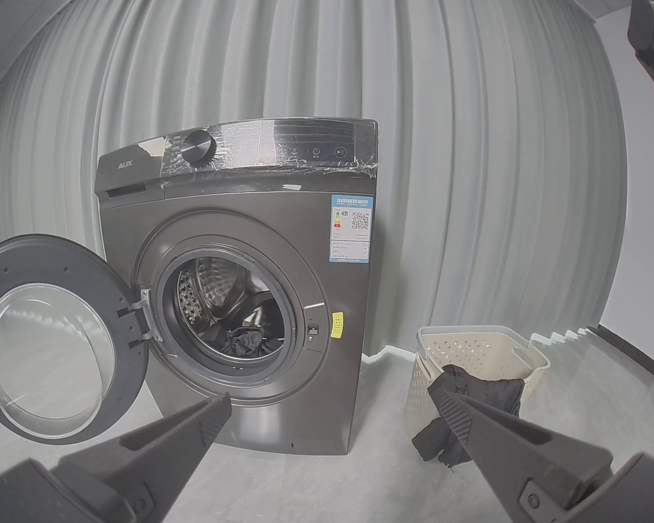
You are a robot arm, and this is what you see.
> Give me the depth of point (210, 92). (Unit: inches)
It's 30.4 in away.
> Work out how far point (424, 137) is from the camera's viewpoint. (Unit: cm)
About 85.4 cm.
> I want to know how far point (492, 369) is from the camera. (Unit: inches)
It's 25.4 in away.
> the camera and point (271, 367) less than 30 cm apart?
no
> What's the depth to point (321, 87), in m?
Looks like 0.790 m.
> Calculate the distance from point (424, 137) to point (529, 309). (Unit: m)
roughly 1.142 m
